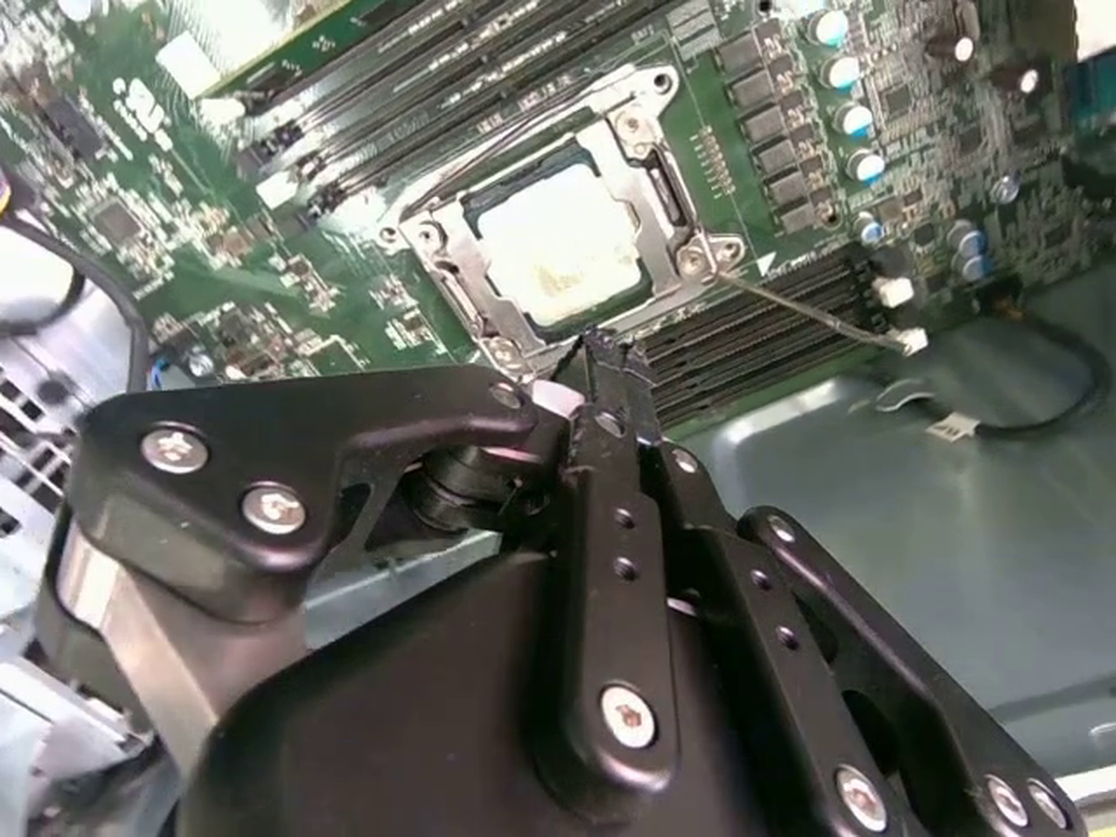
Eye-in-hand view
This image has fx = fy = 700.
Euclidean the thin metal lever rod at (822, 318)–the silvery cpu cover at (457, 262) (cm) = 12.2
camera-to-silvery cpu cover at (457, 262) distance (cm) = 21.7
the pale cpu at (555, 241) width across (cm) = 4.7
the thin metal lever rod at (822, 318) z-depth (cm) = 23.3
